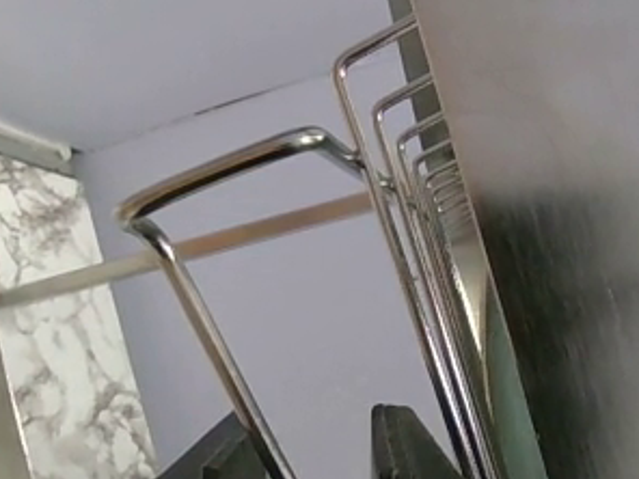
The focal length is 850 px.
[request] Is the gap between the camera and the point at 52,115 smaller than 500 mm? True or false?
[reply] False
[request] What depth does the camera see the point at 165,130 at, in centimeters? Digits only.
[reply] 92.0
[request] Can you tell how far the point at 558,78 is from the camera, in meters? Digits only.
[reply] 0.103
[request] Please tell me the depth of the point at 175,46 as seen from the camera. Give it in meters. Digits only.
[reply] 0.722
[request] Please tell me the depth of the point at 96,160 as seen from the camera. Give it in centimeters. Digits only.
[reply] 92.7
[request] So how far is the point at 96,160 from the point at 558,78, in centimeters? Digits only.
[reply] 86.8
